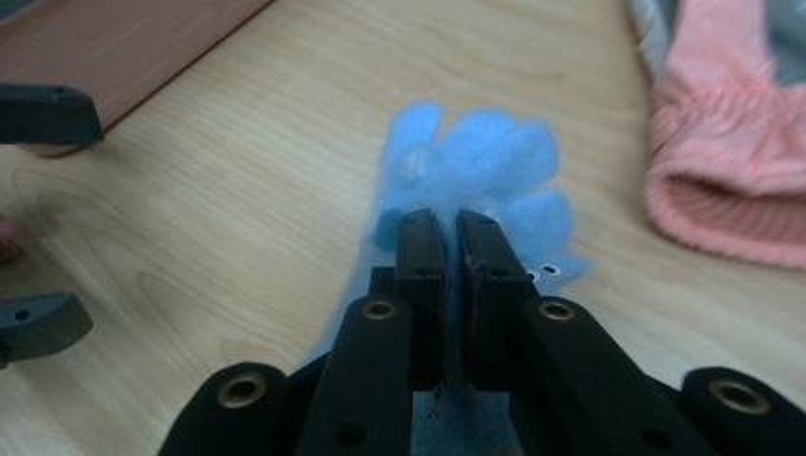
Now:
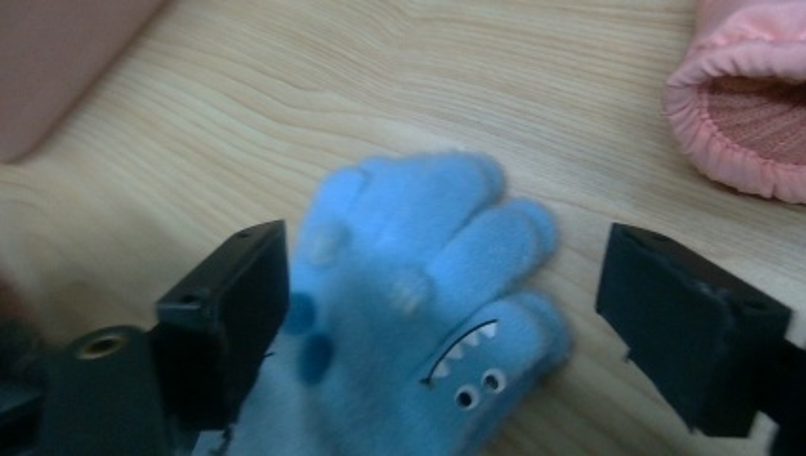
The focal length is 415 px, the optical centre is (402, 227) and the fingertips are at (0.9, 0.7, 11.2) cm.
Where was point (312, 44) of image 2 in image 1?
[369, 99]
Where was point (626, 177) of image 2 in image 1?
[610, 227]
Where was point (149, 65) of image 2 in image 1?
[206, 89]
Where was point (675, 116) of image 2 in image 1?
[650, 192]
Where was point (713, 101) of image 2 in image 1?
[671, 186]
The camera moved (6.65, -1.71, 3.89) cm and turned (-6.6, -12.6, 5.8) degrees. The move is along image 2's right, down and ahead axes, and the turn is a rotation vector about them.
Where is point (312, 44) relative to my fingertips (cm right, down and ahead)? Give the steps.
In image 1: (369, 99)
Lens distortion: small
Corrected for the turn = (369, 99) rotated by (6.6, 12.6, -5.8) degrees = (445, 43)
Disparity in x = 445 - 312 = 133 px
Pixels from centre = 445 - 402 = 43 px
Depth = (focal length * move right - pixels from centre * move ahead) / disparity = (415 * 6.65 - 43 * 3.89) / 133 = (2759.75 - 167.27) / 133 = 2592.48 / 133 = 19.5 cm
Right of the camera = (x - centre x) * depth / focal length = (312 - 402) * 19.5 / 415 = -4.2 cm
Down from the camera = (y - centre y) * depth / focal length = (44 - 227) * 19.5 / 415 = -8.6 cm
Offset = (right, down, depth) - fingertips = (-4.2, -8.6, 19.5) - (0.9, 0.7, 11.2) = (-5.1, -9.3, 8.3) cm
Is that point where the fingertips would close? no
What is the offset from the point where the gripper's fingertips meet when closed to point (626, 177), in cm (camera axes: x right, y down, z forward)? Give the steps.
In image 1: (610, 227)
Lens distortion: small
Corrected for the turn = (610, 227) rotated by (6.6, 12.6, -5.8) degrees = (740, 145)
Disparity in x = 740 - 626 = 114 px
Pixels from centre = 740 - 402 = 338 px
Depth = (focal length * move right - pixels from centre * move ahead) / disparity = (415 * 6.65 - 338 * 3.89) / 114 = (2759.75 - 1314.82) / 114 = 1444.93 / 114 = 12.7 cm
Right of the camera = (x - centre x) * depth / focal length = (626 - 402) * 12.7 / 415 = 6.9 cm
Down from the camera = (y - centre y) * depth / focal length = (177 - 227) * 12.7 / 415 = -1.5 cm
Offset = (right, down, depth) - fingertips = (6.9, -1.5, 12.7) - (0.9, 0.7, 11.2) = (6.0, -2.2, 1.5) cm
Is that point where the fingertips would close? no
